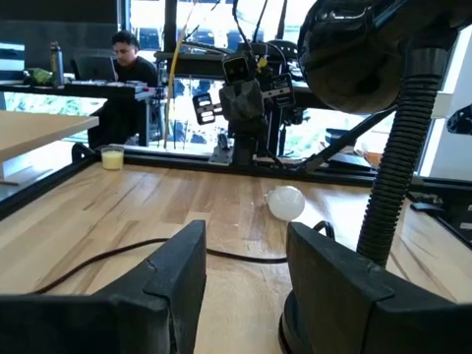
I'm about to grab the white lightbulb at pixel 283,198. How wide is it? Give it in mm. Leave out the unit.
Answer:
63
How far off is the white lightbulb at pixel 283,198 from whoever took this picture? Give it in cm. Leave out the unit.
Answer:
54.3
